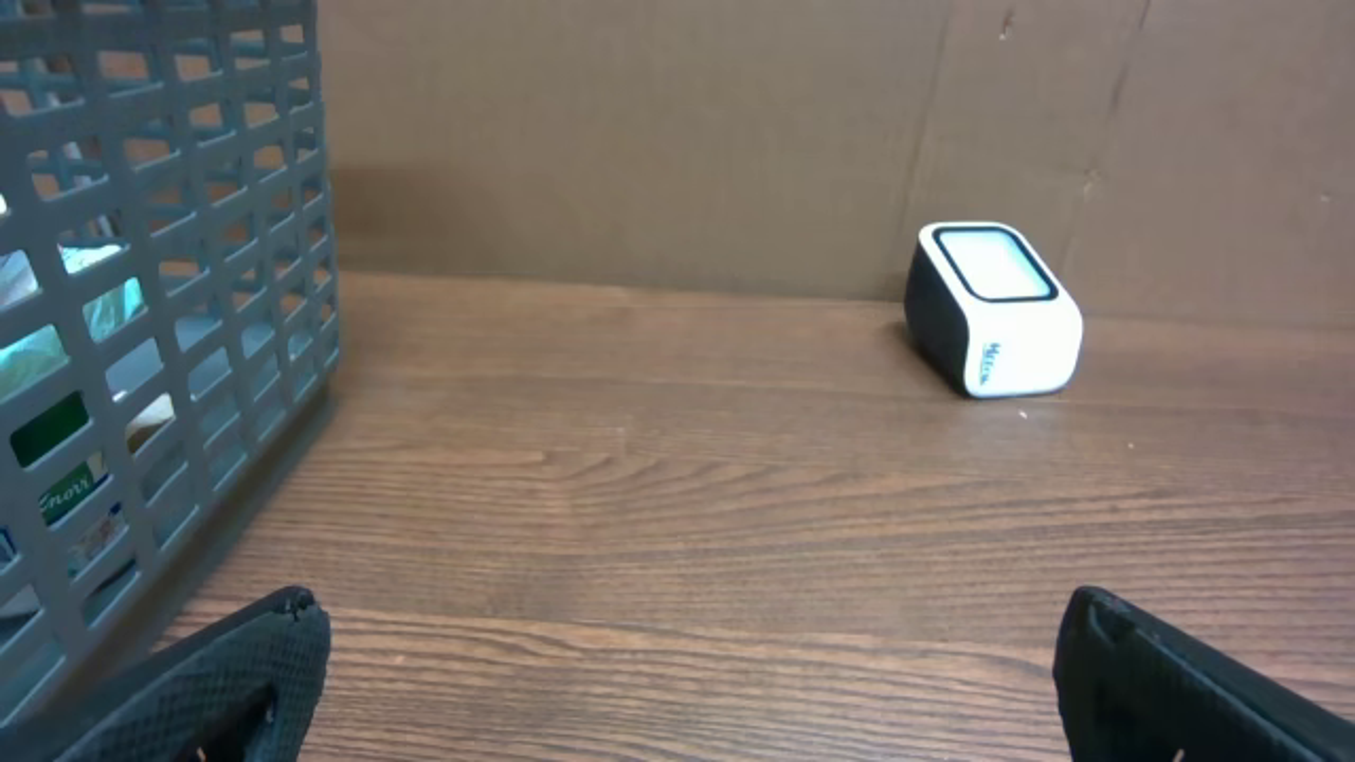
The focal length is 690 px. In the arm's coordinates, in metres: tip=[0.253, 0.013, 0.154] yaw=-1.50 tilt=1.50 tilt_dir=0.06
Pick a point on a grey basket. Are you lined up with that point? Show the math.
Grey basket: at (161, 117)
Where the gripper would land if lowered vertically: below the image
Offset right in the image ≈ -0.181 m
Offset up in the image ≈ 0.185 m
Image right, in the arm's axes = (cos(yaw), sin(yaw)) = (cos(-1.50), sin(-1.50)) = (0.071, -0.997)
Image up, in the arm's axes = (-sin(yaw), cos(yaw)) = (0.997, 0.071)
Move = offset right × image right + offset up × image up = -0.181 × (0.071, -0.997) + 0.185 × (0.997, 0.071) = (0.172, 0.194) m
New position = tip + move = (0.253, 0.013) + (0.172, 0.194) = (0.425, 0.207) m
Distance to move = √(0.172² + 0.194²) = 0.259 m
Lined up (within 0.02 m)? 0.259 ≥ 0.02, so no
